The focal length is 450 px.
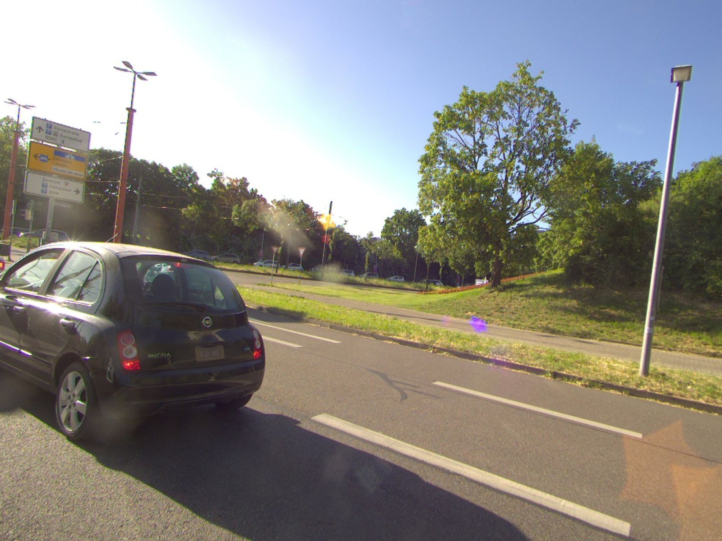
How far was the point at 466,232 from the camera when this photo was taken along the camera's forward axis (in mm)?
20002

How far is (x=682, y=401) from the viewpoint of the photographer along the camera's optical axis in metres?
7.68

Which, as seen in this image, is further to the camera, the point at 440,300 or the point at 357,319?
the point at 440,300

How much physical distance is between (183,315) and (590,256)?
21.5 m

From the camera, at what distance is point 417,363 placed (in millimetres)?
8744

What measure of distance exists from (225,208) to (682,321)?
7156 cm

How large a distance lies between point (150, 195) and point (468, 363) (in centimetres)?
6503

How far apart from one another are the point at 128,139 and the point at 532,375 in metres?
30.3

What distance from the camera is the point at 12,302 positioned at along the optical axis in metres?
4.80

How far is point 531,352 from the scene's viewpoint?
35.6 feet

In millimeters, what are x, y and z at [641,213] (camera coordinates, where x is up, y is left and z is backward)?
(2811, -14555, -22422)

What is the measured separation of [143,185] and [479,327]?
6023 centimetres

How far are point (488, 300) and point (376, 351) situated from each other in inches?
565

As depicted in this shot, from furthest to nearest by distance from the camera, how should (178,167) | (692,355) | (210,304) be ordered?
1. (178,167)
2. (692,355)
3. (210,304)

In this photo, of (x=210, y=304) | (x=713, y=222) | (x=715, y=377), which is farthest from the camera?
(x=713, y=222)

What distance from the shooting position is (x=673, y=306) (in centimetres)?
1685

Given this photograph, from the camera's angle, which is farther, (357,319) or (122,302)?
(357,319)

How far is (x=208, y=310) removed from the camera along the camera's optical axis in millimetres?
3976

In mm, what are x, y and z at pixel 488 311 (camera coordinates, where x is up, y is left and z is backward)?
(-1836, -5958, -20330)

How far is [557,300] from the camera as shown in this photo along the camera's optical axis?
19.8 meters

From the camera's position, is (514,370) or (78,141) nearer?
(514,370)

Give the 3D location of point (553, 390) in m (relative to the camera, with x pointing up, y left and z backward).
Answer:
(-2.07, -3.47, -7.78)

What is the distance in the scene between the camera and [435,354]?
10.3 metres
